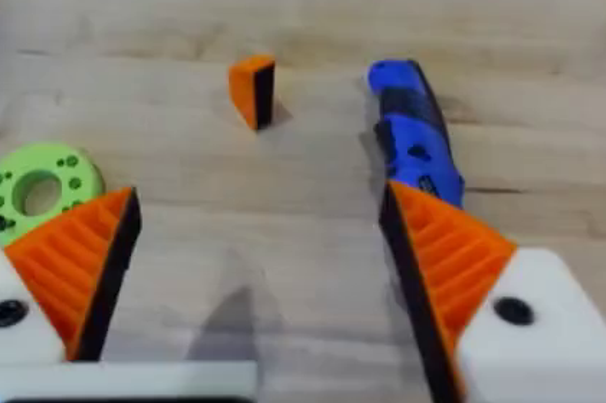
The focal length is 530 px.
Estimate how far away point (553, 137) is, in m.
0.431
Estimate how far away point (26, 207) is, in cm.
40.9
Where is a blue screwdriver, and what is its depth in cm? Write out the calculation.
Pixel: (415, 141)
Opposite edges: (379, 146), (444, 125)
Size in the image = √((444 - 379)² + (146 - 125)²) = 68 px
Real size ≈ 5.0 cm
Distance = focal length · real size / size in the image = 530 · 5.0 / 68 = 39.0 cm
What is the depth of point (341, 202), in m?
0.411
